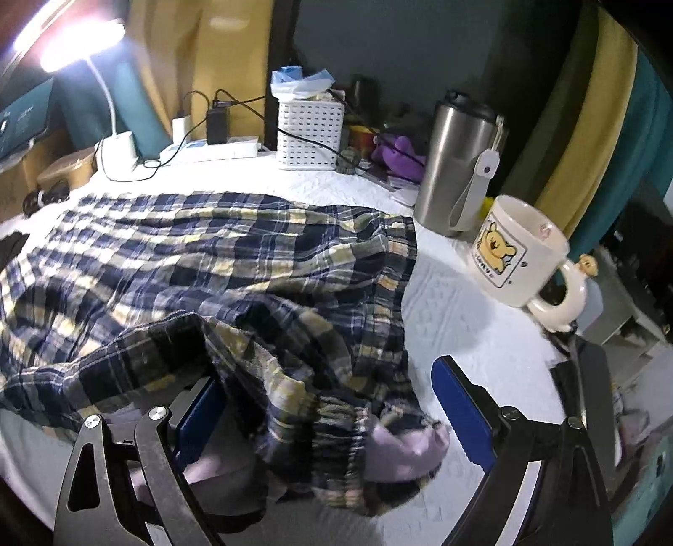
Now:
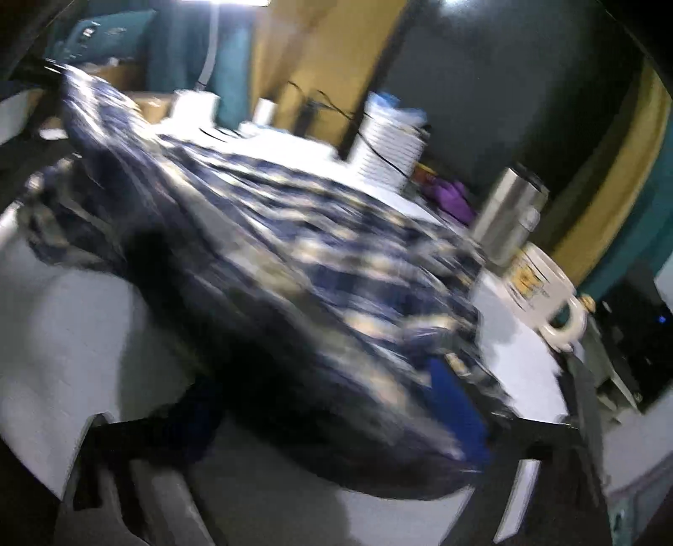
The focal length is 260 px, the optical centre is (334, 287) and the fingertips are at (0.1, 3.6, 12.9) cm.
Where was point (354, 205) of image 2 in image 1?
[250, 216]
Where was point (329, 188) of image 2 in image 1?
[223, 206]
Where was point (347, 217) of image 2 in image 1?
[233, 240]
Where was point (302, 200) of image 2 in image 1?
[190, 233]
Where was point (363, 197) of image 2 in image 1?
[262, 202]
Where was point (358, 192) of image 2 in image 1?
[253, 197]
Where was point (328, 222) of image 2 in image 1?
[206, 258]
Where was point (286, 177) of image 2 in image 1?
[181, 208]
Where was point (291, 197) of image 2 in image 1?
[181, 232]
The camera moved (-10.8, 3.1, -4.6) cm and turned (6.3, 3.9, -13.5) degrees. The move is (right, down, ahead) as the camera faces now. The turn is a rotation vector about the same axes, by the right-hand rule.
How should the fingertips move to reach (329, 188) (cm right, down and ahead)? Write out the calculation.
In image 1: (223, 206)
Lens distortion: too large to triangulate
Depth ≈ 29.0 cm
Right of the camera ≈ -0.6 cm
Down from the camera ≈ -11.6 cm
Offset = (right, down, depth) - fingertips = (-0.6, -11.6, 29.0) - (0.1, 3.6, 12.9) = (-0.7, -15.2, 16.1) cm
Between the fingers? no
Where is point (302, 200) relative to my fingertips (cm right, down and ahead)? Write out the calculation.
In image 1: (190, 233)
Lens distortion: too large to triangulate
Depth ≈ 26.4 cm
Right of the camera ≈ -3.4 cm
Down from the camera ≈ -9.3 cm
Offset = (right, down, depth) - fingertips = (-3.4, -9.3, 26.4) - (0.1, 3.6, 12.9) = (-3.5, -12.9, 13.5) cm
Between the fingers? no
